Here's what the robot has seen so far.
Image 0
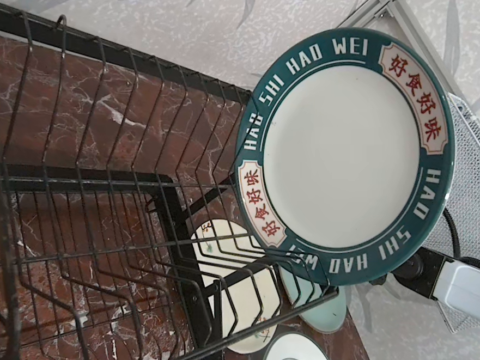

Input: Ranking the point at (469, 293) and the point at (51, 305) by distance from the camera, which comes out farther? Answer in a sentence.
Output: The farther one is the point at (469, 293).
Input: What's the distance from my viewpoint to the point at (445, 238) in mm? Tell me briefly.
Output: Close to 710 mm.
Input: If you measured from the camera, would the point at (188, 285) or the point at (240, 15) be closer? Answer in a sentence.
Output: It looks like the point at (188, 285) is nearer.
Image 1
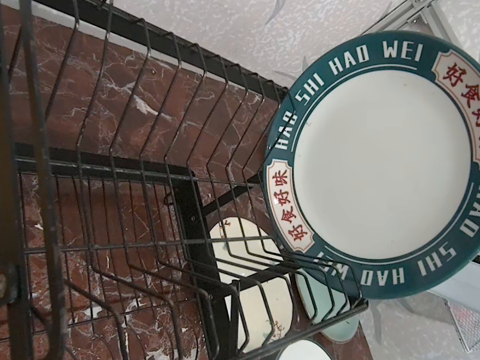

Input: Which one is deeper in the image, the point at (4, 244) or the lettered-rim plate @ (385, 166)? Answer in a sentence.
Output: I think the lettered-rim plate @ (385, 166).
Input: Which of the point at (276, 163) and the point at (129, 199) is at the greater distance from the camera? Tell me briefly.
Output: The point at (129, 199), by depth.
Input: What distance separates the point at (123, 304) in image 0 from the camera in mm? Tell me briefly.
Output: About 444 mm from the camera.
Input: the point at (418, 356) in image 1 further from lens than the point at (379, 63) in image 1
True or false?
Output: True.
